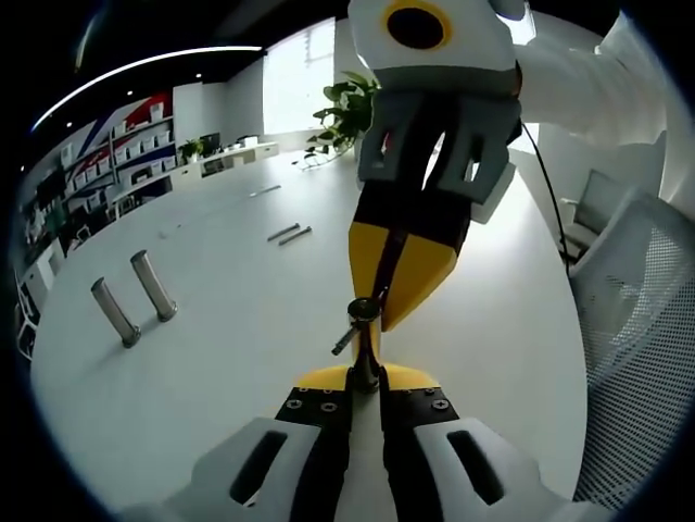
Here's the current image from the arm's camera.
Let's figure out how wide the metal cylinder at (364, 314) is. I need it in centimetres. The metal cylinder at (364, 314): about 1.2 cm.
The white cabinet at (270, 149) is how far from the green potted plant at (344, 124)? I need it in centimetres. approx 269.9 cm
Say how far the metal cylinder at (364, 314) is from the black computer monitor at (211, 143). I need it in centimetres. It comes to 398.8 cm.
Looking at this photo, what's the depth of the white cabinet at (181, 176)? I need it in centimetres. Somewhere near 193.0 cm.
